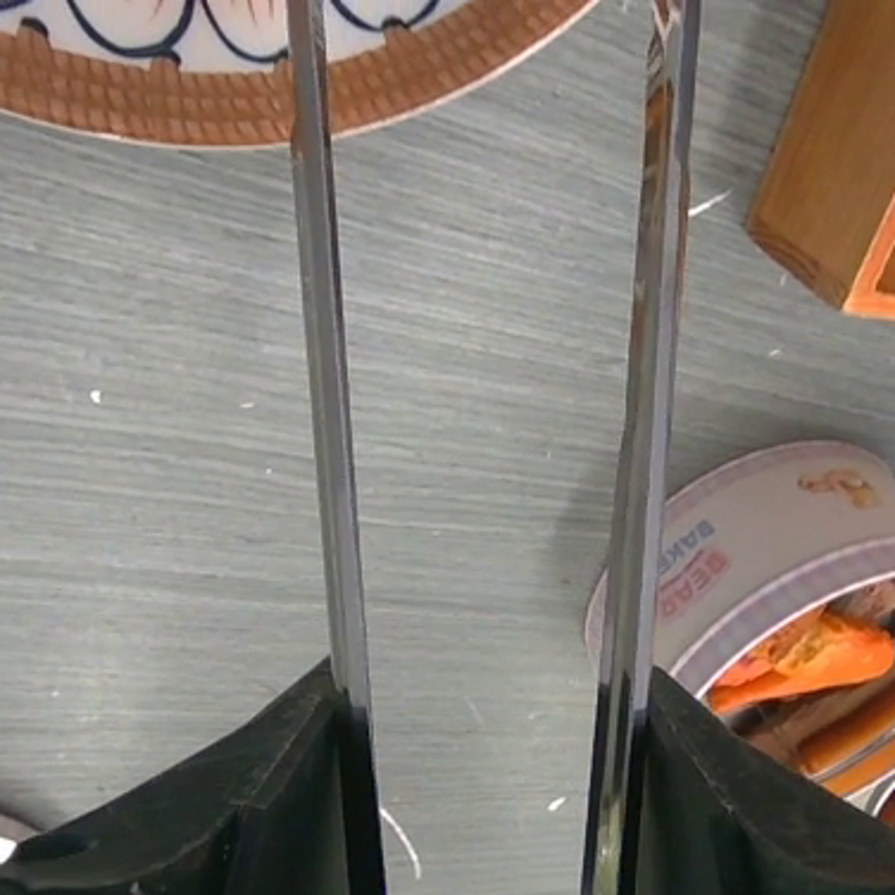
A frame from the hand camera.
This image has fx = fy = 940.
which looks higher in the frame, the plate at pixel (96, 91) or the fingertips the plate at pixel (96, 91)
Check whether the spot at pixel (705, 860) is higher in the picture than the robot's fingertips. no
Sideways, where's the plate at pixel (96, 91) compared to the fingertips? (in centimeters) 6.8 cm left
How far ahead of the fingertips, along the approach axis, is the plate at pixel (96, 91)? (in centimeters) roughly 8.2 cm
